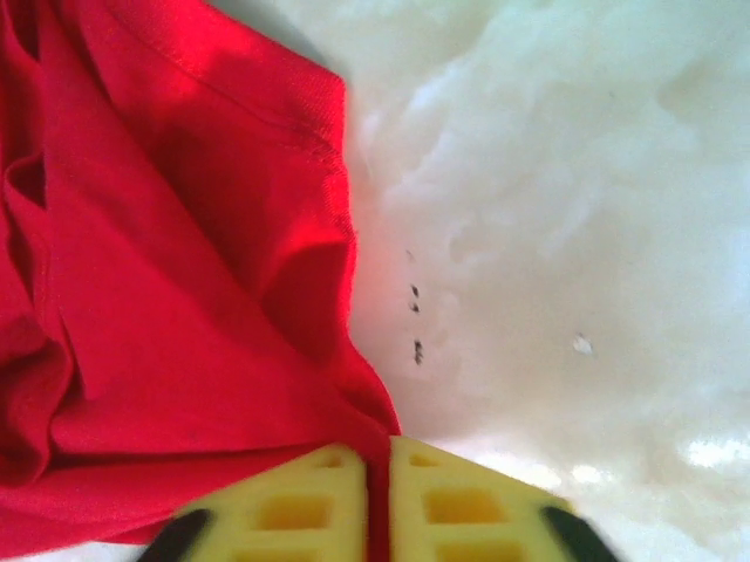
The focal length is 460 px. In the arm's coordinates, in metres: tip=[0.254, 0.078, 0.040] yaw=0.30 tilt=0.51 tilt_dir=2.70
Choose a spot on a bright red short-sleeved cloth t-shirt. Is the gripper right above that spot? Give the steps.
Bright red short-sleeved cloth t-shirt: pixel (178, 354)
Spot straight below the gripper: (423, 406)
Offset right in the picture: about -0.065 m
Offset up in the picture: about 0.012 m
Picture right, in the arm's axes = (cos(yaw), sin(yaw)) = (cos(0.30), sin(0.30)) = (0.955, 0.296)
Picture up, in the arm's axes = (-sin(yaw), cos(yaw)) = (-0.296, 0.955)
Move = offset right * picture right + offset up * picture up = -0.065 * (0.955, 0.296) + 0.012 * (-0.296, 0.955) = (-0.066, -0.008) m
Goal = tip + move = (0.254, 0.078) + (-0.066, -0.008) = (0.188, 0.070) m
Length of the move = sqrt((-0.066)^2 + (-0.008)^2) = 0.066 m
Lined up (within 0.02 m)? 0.066 >= 0.02, so no
